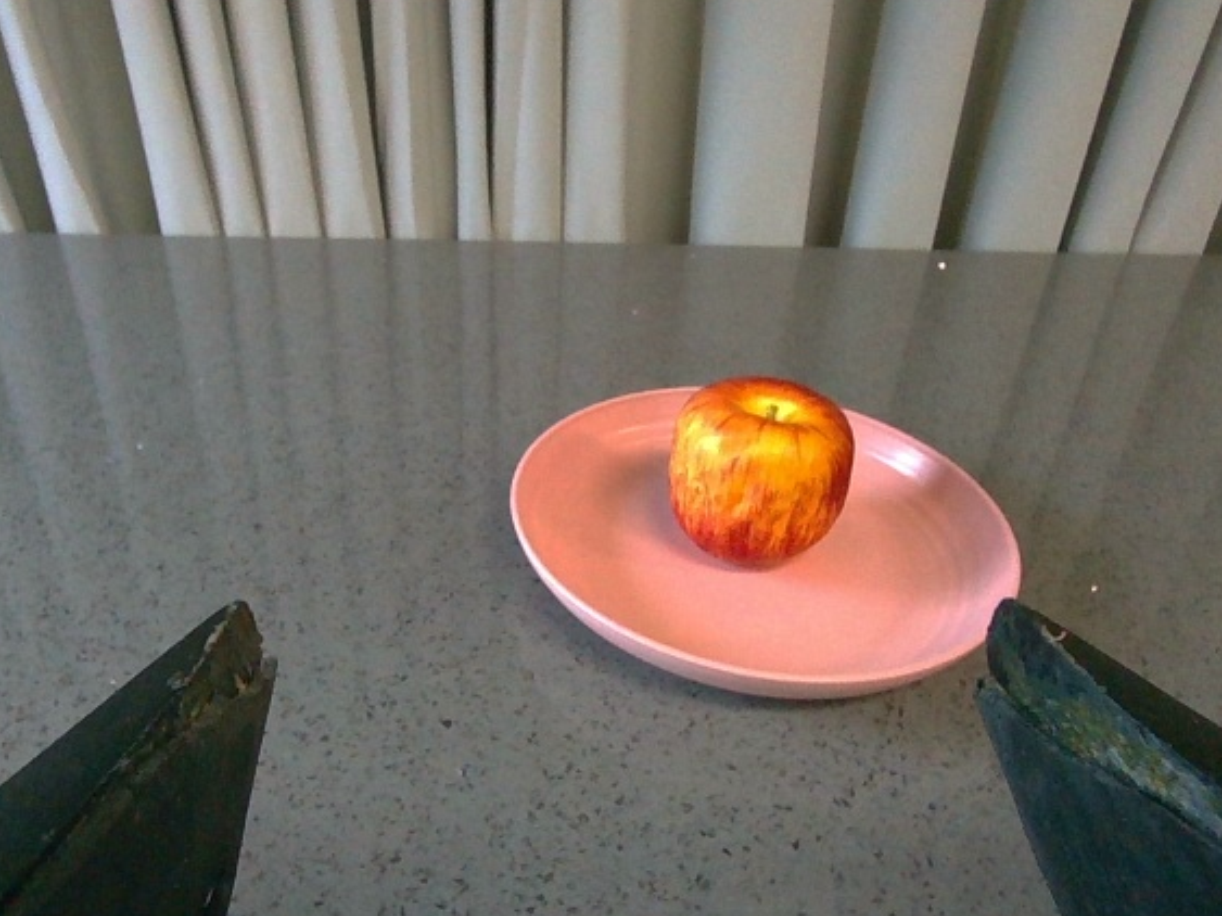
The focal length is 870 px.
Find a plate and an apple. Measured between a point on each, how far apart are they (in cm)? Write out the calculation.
Plate: pixel (858, 626), depth ≈ 31.5 cm
Apple: pixel (760, 467), depth ≈ 30.8 cm
Offset across the image ≈ 6.9 cm
Depth offset = 31.5 - 30.8 = 0.7 cm
Straight-line distance = √(offset across the image² + depth offset²) = √(6.9² + 0.7²) = 6.9 cm
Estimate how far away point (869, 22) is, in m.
0.65
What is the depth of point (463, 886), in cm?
23.1
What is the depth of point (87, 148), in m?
0.70
